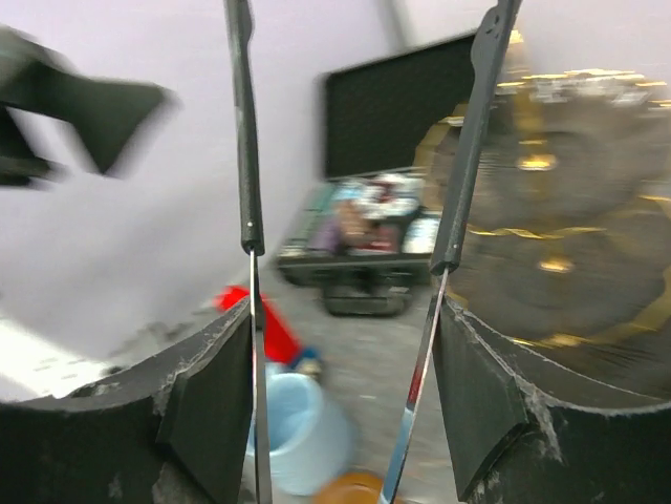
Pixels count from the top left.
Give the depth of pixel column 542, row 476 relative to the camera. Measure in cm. 6.3 cm
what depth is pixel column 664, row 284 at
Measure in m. 0.321 m
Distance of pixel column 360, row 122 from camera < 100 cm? yes
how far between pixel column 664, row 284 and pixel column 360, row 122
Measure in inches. 23.5 in
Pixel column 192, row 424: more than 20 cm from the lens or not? no
